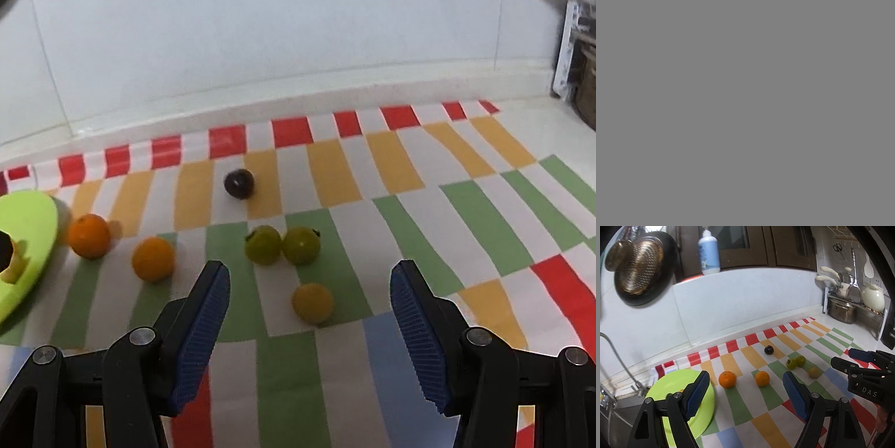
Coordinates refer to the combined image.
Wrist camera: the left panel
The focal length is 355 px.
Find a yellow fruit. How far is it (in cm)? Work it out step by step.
Position in the image: (310, 301)
Opposite edges: (291, 305), (334, 305)
Apparent size = 334 − 291 = 43 px
Actual size ≈ 2.6 cm
Depth = focal length × actual size / apparent size = 355 × 2.6 / 43 = 21.5 cm
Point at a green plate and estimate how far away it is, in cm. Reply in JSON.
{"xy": [34, 214], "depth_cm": 29.9}
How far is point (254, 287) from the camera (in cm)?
24.3
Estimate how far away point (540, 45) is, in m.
0.447
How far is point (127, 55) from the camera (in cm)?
34.7
